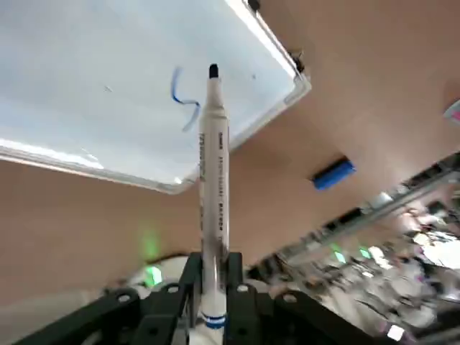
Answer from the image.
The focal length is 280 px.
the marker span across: 15 millimeters
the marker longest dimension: 132 millimeters
